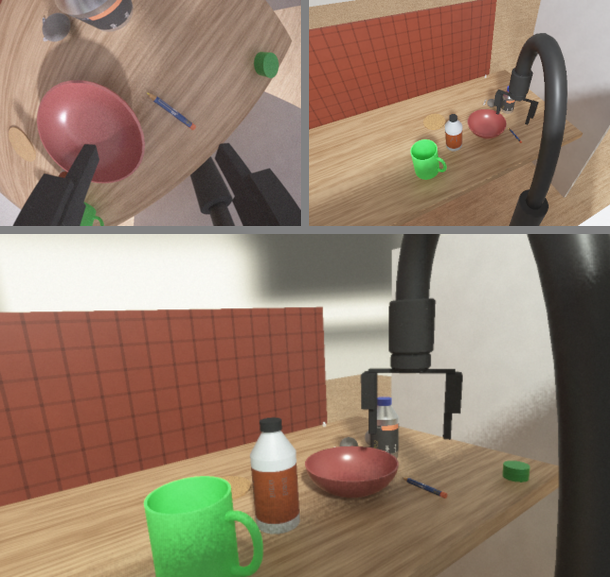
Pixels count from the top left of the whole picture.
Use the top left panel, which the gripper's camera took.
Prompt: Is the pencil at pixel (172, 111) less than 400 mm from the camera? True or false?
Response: true

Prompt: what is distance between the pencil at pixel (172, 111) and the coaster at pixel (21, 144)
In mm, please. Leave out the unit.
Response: 334

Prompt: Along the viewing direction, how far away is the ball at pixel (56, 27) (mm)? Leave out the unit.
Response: 119

